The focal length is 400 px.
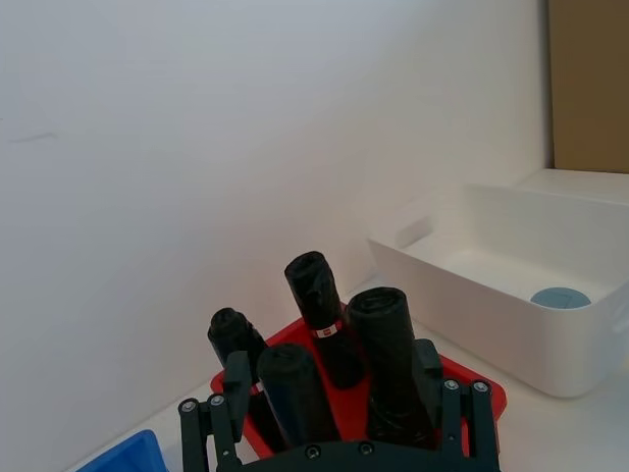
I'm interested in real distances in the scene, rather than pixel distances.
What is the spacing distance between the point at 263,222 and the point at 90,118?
232 millimetres

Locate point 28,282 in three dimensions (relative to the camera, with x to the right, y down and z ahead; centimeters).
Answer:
(-29.1, 4.8, 40.5)

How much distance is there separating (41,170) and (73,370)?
8.68 inches

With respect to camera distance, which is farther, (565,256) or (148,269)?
(565,256)

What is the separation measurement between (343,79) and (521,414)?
45.3 cm

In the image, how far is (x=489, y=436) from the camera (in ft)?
0.469

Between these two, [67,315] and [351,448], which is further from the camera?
[67,315]

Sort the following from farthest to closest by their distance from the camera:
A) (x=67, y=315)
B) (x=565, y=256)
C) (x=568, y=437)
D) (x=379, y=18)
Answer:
(x=379, y=18) → (x=565, y=256) → (x=67, y=315) → (x=568, y=437)

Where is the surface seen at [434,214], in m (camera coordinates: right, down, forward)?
(0.181, -0.032, 0.602)

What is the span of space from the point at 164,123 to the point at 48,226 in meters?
0.161

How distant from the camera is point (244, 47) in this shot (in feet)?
1.563

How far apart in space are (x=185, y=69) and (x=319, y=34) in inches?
7.47

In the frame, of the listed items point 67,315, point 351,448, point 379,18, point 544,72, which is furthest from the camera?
point 544,72

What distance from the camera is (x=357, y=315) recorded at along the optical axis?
0.307m

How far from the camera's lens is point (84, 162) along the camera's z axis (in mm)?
412

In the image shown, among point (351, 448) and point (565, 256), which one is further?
point (565, 256)

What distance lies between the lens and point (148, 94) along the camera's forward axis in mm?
431

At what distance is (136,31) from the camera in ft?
1.356

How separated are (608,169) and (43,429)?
0.970 metres

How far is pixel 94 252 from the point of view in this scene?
1.422ft

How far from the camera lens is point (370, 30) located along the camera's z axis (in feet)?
1.855

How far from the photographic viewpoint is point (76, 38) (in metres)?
0.388

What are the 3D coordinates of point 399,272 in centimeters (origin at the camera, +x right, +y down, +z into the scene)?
(10.4, 4.5, 49.8)
